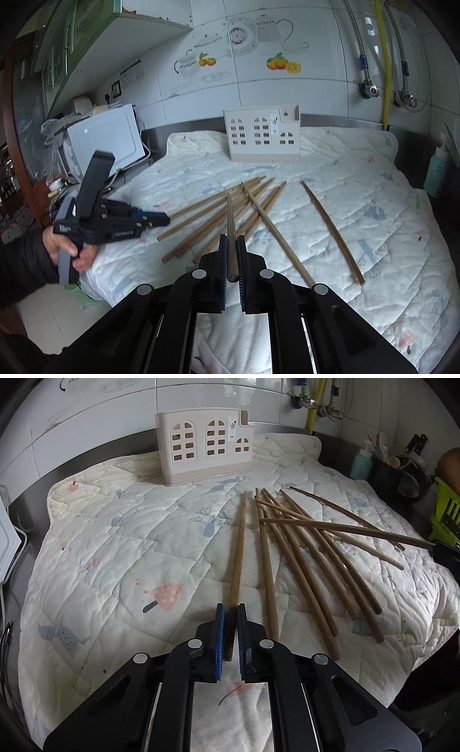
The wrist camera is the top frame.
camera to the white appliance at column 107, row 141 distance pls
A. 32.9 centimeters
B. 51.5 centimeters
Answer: B. 51.5 centimeters
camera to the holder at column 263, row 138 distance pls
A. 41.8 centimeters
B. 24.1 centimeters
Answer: A. 41.8 centimeters
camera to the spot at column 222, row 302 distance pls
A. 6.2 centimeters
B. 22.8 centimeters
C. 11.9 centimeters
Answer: A. 6.2 centimeters
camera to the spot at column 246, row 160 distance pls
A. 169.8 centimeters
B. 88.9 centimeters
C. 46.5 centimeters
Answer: C. 46.5 centimeters
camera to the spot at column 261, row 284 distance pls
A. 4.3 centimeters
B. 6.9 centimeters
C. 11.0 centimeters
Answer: B. 6.9 centimeters
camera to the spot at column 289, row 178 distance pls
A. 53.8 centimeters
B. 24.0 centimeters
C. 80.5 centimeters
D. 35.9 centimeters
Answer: D. 35.9 centimeters
